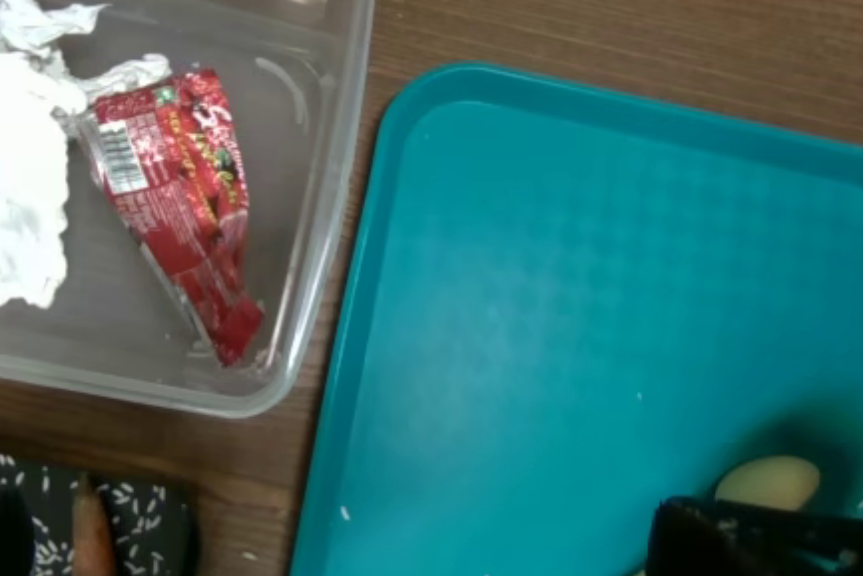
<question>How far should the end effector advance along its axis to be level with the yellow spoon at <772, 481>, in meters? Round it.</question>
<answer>about 0.17 meters</answer>
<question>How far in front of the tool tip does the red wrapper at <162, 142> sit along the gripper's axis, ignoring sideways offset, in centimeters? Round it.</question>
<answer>about 22 centimeters</answer>
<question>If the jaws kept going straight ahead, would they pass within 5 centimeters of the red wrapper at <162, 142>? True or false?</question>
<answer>false</answer>
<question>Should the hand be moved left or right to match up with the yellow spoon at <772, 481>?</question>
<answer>right</answer>
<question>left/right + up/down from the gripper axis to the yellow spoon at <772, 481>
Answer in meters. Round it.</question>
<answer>0.21 meters right, 0.15 meters down</answer>
